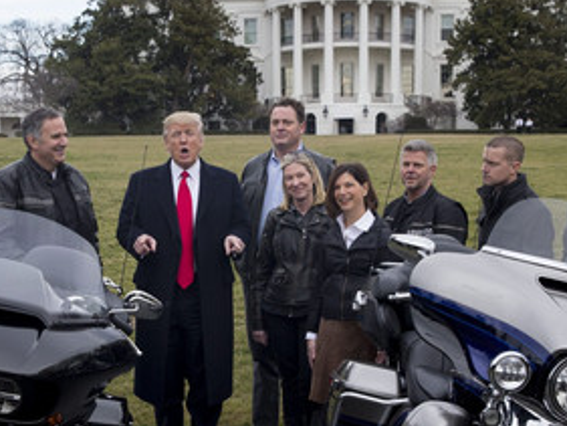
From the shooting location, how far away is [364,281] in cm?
525

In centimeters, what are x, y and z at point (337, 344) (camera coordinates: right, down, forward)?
(29, 70, 525)

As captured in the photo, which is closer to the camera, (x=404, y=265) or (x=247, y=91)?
(x=404, y=265)

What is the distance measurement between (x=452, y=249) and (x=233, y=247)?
5.02ft

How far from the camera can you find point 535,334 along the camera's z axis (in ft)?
10.9

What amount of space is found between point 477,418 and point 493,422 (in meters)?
0.44

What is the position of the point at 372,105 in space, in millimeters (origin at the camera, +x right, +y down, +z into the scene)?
(6635, -7991, 75557)

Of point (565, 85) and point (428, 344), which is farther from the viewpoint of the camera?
point (565, 85)

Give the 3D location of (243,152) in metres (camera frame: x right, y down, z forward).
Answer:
(-1.21, -1.80, 29.73)

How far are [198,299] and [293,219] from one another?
731 mm

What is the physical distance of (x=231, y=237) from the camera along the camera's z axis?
18.3 ft

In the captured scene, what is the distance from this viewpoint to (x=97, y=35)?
189ft

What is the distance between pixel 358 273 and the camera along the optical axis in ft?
17.2

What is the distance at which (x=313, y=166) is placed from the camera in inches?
219

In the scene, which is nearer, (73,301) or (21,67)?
(73,301)

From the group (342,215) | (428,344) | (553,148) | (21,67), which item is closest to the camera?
(428,344)

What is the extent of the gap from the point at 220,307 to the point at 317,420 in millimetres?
846

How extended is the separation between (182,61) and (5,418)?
58.3m

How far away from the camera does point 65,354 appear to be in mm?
3232

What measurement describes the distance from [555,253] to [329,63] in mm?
75002

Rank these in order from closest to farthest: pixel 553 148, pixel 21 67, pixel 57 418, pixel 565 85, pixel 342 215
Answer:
1. pixel 57 418
2. pixel 342 215
3. pixel 553 148
4. pixel 565 85
5. pixel 21 67

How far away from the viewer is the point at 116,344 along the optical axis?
3.49m

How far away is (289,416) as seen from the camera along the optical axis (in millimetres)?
5708
